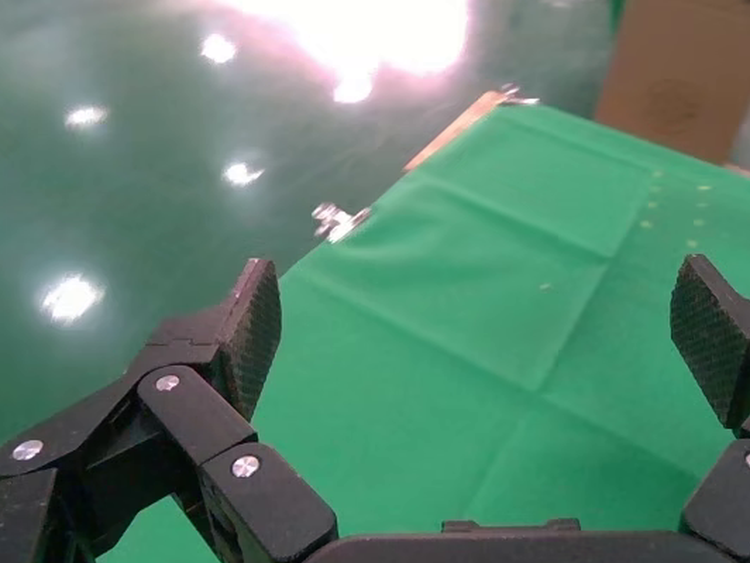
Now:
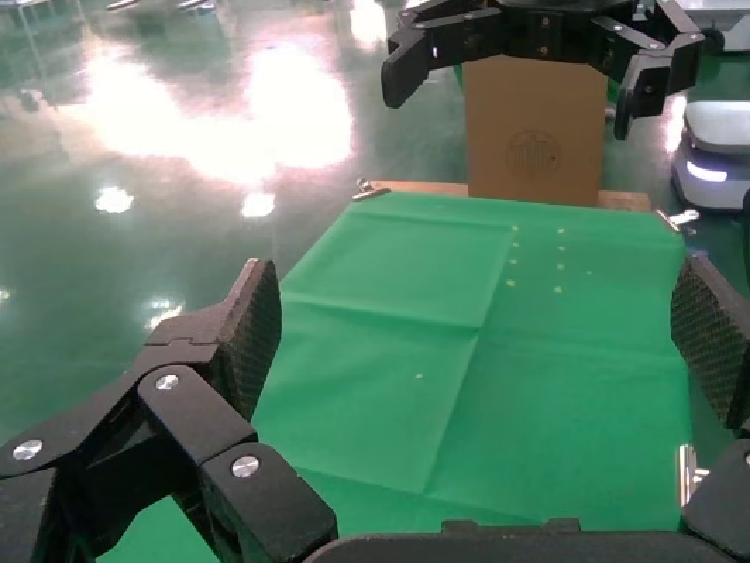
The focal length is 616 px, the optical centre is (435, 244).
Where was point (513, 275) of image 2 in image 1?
[649, 218]
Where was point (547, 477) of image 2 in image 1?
[655, 412]
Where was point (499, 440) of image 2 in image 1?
[614, 367]
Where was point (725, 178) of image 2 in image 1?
out of view
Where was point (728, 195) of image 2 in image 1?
out of view
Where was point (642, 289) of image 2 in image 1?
out of view
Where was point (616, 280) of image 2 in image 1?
out of view
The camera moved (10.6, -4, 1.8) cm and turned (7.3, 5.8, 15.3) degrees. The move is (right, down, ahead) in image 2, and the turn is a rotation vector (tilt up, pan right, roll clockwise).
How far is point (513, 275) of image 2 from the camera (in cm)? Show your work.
Match in image 1: (649, 218)
Lens distortion: small
Corrected for the turn = (649, 218) rotated by (-7.3, -5.8, -15.3) degrees = (578, 250)
Disparity in x = 578 - 513 = 65 px
Pixels from centre = 578 - 435 = 143 px
Depth = (focal length * move right - pixels from centre * move ahead) / disparity = (616 * 10.6 - 143 * 1.8) / 65 = (6529.6 - 257.4) / 65 = 6272.2 / 65 = 96.5 cm
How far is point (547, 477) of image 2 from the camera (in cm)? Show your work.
Match in image 1: (655, 412)
Lens distortion: small
Corrected for the turn = (655, 412) rotated by (-7.3, -5.8, -15.3) degrees = (641, 434)
Disparity in x = 641 - 547 = 94 px
Pixels from centre = 641 - 435 = 206 px
Depth = (focal length * move right - pixels from centre * move ahead) / disparity = (616 * 10.6 - 206 * 1.8) / 94 = (6529.6 - 370.8) / 94 = 6158.8 / 94 = 65.5 cm
